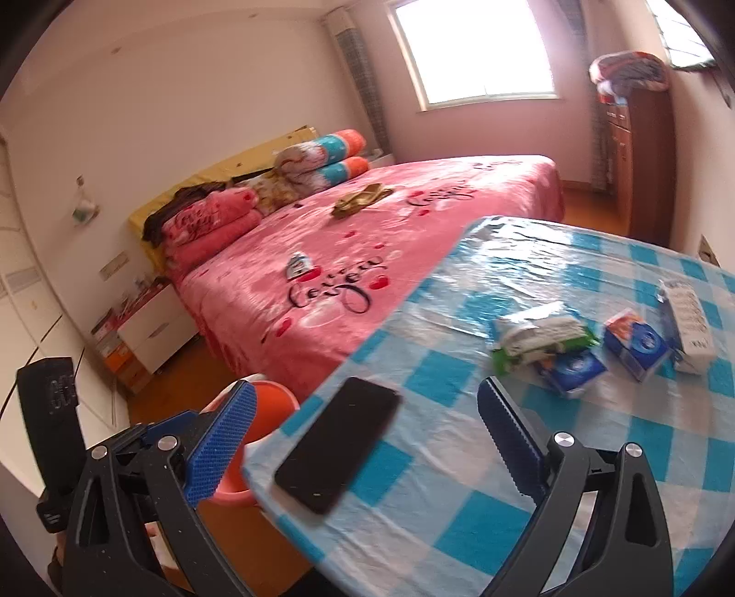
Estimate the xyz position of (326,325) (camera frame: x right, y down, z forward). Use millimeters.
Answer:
(-86, 41, 554)

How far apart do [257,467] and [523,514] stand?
23.9 centimetres

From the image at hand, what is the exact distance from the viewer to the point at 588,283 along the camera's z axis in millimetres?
294

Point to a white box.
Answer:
[689,317]

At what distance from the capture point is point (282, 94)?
2.11 meters

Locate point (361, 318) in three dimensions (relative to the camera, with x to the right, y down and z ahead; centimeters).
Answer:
(-1.6, 2.7, 54.6)

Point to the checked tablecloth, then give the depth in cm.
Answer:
(475,490), 17.0 cm

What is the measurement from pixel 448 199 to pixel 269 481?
3.280 feet

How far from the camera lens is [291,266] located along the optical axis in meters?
0.88

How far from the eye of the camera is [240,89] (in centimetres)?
179.4

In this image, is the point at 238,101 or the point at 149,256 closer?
the point at 149,256

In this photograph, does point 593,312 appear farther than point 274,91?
No

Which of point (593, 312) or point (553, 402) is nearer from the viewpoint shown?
point (553, 402)

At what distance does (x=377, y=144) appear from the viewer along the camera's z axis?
283.7 centimetres

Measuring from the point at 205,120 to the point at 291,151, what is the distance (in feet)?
2.87

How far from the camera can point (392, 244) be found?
791 millimetres

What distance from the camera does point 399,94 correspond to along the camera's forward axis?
7.897ft

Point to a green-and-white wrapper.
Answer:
(538, 335)

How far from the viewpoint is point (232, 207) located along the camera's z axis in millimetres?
1523

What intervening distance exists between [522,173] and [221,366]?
180.2 cm
